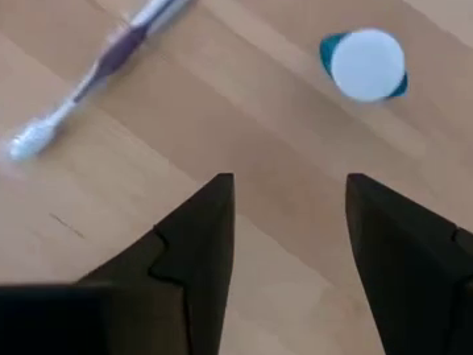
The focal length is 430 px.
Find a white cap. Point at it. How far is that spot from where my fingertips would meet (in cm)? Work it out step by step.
Where the fingertips would meet: at (296, 192), depth: about 10.9 cm
White cap: at (365, 64), depth: about 13.3 cm
Ahead = object depth - fingertip depth = 13.3 - 10.9 = 2.4 cm
Right of the fingertips: about 2.4 cm
Down from the fingertips: about -3.6 cm
Total distance = sqrt(ahead^2 + right^2 + down^2) = sqrt(2.4^2 + 2.4^2 + (-3.6)^2) = 4.9 cm
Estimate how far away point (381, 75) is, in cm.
13.2
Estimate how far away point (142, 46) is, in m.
0.237
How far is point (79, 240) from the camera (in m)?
0.258
